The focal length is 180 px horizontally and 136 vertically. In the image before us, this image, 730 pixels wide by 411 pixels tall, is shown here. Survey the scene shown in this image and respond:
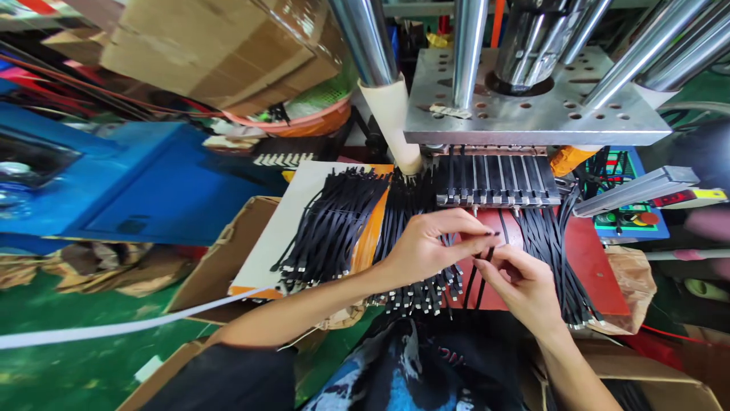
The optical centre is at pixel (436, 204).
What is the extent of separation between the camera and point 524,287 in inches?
7.71

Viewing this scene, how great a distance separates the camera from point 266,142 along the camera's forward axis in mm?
564

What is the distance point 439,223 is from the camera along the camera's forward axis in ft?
0.559

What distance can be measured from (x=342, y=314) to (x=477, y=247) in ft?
3.348

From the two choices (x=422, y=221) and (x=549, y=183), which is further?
(x=549, y=183)

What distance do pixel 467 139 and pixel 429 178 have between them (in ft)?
0.776

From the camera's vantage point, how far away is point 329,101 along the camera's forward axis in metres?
0.510

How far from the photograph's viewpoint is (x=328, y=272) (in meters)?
0.302

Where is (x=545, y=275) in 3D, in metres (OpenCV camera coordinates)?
(0.120, 0.104, 0.197)

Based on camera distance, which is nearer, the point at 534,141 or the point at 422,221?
the point at 422,221

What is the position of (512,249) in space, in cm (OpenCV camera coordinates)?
(9.2, 7.2, 21.9)

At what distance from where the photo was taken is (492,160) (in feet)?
1.104

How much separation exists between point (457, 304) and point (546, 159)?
1.261ft

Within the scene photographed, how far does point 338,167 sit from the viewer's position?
449mm

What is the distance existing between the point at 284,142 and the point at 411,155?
1.598 feet

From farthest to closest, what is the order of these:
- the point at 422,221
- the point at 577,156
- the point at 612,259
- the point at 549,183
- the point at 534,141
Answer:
the point at 612,259 → the point at 577,156 → the point at 549,183 → the point at 534,141 → the point at 422,221

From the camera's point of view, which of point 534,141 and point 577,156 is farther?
point 577,156

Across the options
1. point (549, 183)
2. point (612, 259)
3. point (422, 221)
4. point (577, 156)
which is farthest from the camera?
point (612, 259)

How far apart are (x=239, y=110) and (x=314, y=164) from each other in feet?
0.958

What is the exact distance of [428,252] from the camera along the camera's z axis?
0.553ft

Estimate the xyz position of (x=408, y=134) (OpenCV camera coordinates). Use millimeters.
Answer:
(-31, -101, 195)

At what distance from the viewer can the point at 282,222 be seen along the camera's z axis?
1.250 ft

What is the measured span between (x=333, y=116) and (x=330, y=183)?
0.324 m
